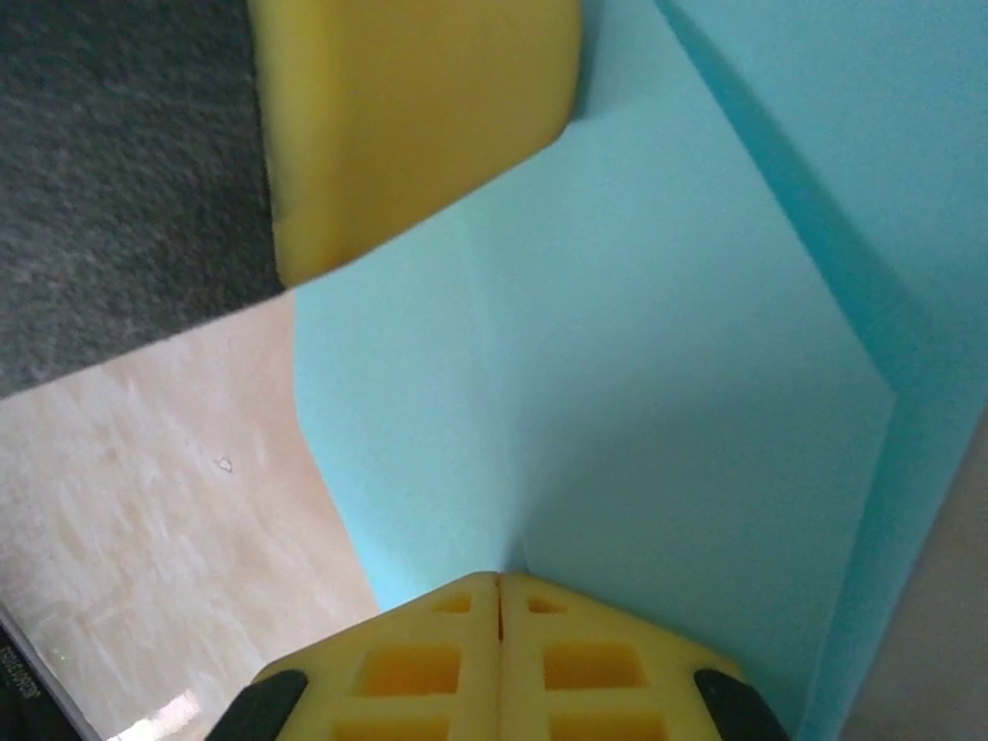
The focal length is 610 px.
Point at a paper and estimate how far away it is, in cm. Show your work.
Position in the image: (598, 378)
Opposite edges: (531, 570), (683, 55)
Apparent size = √((683 - 531)² + (570 - 55)²) = 537 px
Actual size ≈ 6.9 cm
Distance = focal length × actual size / apparent size = 610 × 6.9 / 537 = 7.8 cm
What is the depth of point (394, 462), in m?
0.103
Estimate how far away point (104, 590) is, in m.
0.211
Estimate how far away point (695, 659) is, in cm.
6.6
